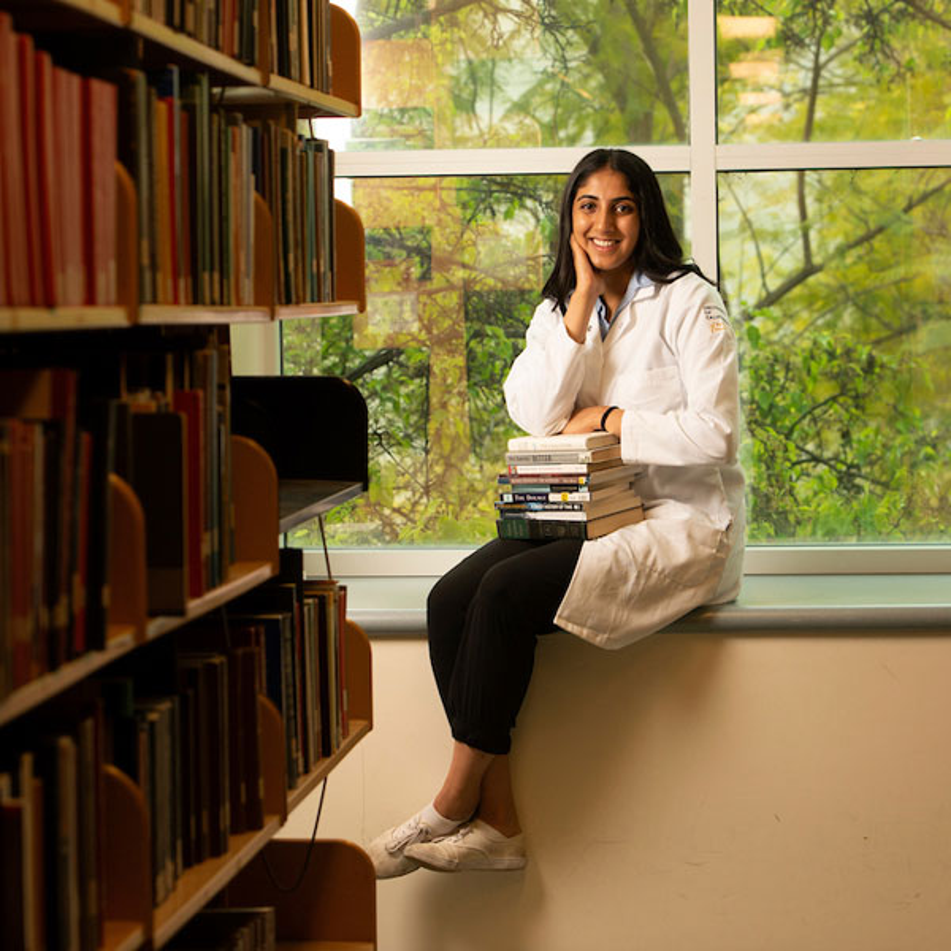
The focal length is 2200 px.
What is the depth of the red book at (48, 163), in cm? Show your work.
Opposite edges: (41, 51), (54, 307)
Physical size: about 27.4 cm
Size in pixels = sqrt((54 - 41)^2 + (307 - 51)^2) = 256 px
Depth = focal length * physical size / size in pixels = 2200 * 27.4 / 256 = 235.5 cm
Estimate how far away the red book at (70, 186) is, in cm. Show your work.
Opposite edges: (67, 72), (70, 305)
Physical size: about 25.9 cm
Size in pixels = sqrt((70 - 67)^2 + (305 - 72)^2) = 233 px
Depth = focal length * physical size / size in pixels = 2200 * 25.9 / 233 = 244.5 cm
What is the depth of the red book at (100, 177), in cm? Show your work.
Opposite edges: (100, 80), (101, 305)
Physical size: about 26.0 cm
Size in pixels = sqrt((101 - 100)^2 + (305 - 80)^2) = 225 px
Depth = focal length * physical size / size in pixels = 2200 * 26.0 / 225 = 254.2 cm
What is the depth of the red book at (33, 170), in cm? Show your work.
Opposite edges: (26, 36), (38, 305)
Physical size: about 28.3 cm
Size in pixels = sqrt((38 - 26)^2 + (305 - 36)^2) = 269 px
Depth = focal length * physical size / size in pixels = 2200 * 28.3 / 269 = 231.4 cm
